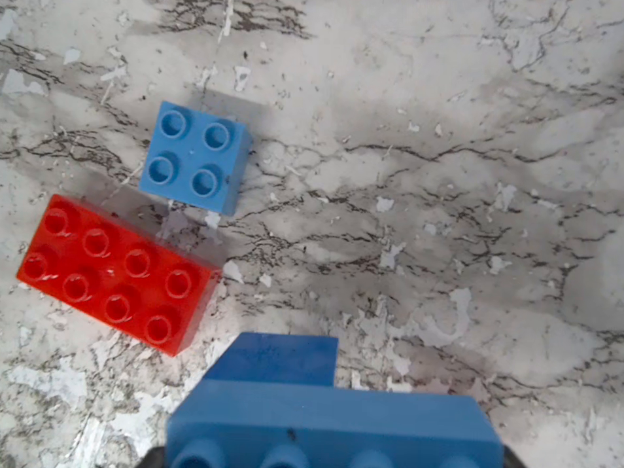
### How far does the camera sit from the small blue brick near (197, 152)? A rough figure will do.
16 cm

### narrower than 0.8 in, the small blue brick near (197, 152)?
no

